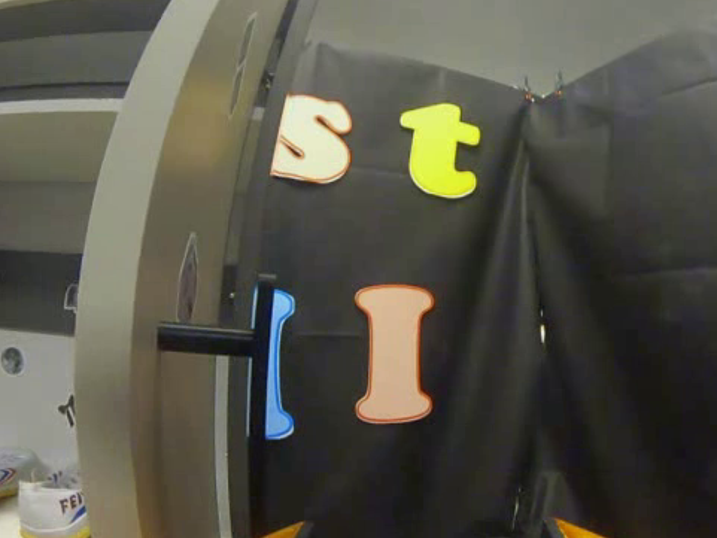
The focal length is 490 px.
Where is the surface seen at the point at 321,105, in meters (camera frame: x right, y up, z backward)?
(-0.092, 0.416, -1.011)

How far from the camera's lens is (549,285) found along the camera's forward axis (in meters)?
0.956

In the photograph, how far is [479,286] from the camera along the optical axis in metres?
1.020

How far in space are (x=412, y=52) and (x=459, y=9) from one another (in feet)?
0.802

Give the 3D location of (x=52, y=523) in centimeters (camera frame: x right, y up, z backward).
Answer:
(-27.9, -23.1, -29.3)

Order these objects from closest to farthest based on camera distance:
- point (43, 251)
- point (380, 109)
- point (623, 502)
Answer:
point (43, 251), point (623, 502), point (380, 109)

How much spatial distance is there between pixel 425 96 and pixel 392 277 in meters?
0.523

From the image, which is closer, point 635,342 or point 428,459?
point 635,342

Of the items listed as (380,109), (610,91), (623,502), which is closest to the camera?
(623,502)

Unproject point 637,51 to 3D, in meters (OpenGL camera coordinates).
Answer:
(0.553, 0.549, -0.782)

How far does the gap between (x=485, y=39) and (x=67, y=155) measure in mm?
1107

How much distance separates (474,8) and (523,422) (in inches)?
49.01

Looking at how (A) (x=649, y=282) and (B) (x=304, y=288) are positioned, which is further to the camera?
(B) (x=304, y=288)

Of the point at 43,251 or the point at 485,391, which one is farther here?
the point at 485,391

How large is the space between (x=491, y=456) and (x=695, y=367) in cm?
52.0

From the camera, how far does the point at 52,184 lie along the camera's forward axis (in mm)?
567

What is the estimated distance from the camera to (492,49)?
1.154 metres

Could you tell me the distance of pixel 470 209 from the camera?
41.44 inches

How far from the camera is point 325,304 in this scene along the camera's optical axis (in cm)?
93.0

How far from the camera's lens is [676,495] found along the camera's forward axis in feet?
1.787

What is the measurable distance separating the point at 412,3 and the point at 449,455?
128.8 centimetres

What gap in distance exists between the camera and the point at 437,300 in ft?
3.247

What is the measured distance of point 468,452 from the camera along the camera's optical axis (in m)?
0.931
